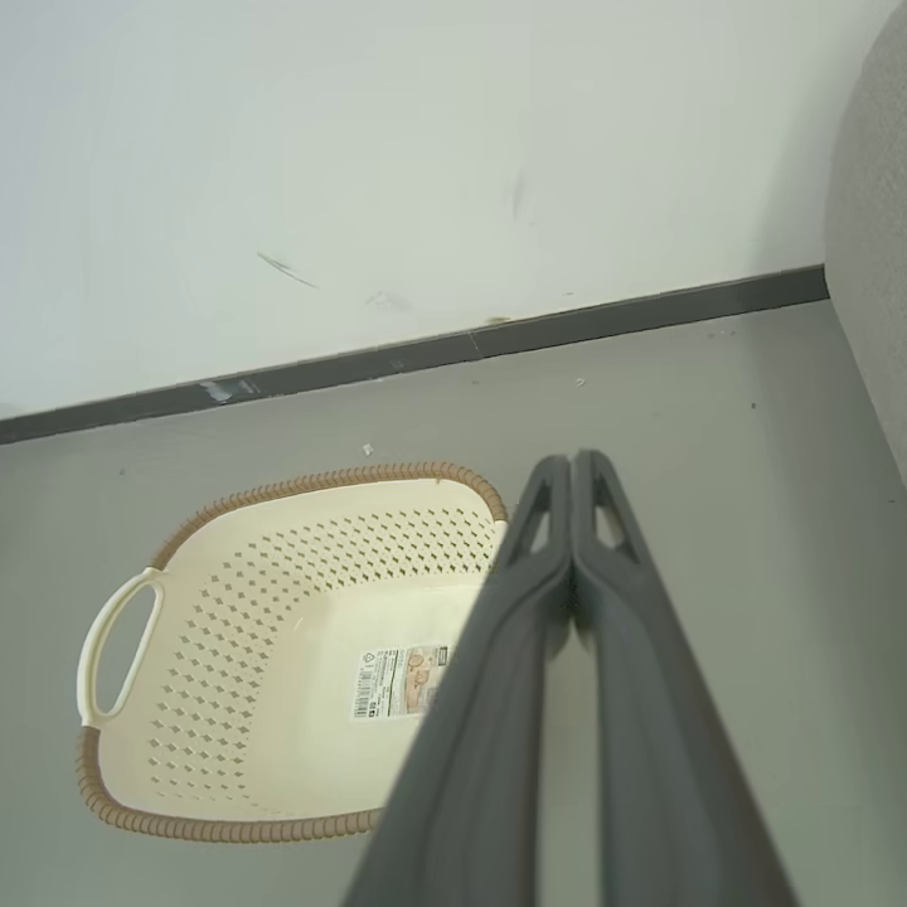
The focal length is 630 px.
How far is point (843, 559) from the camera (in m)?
0.479
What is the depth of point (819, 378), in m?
0.580
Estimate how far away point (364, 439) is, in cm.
69.5
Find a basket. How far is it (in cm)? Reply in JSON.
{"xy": [318, 577], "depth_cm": 55.2}
